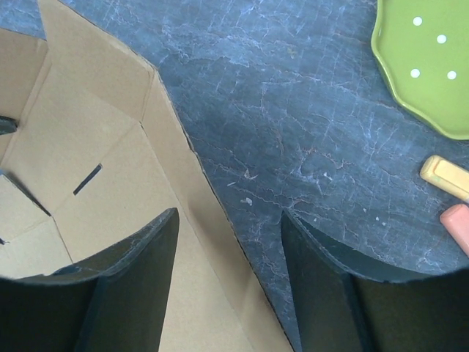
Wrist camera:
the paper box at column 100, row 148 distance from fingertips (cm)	12.0
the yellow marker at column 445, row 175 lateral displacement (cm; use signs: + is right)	+18.1
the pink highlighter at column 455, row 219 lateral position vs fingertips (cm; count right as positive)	+18.7
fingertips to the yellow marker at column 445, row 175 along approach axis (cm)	7.3
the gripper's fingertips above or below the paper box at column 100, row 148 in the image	below
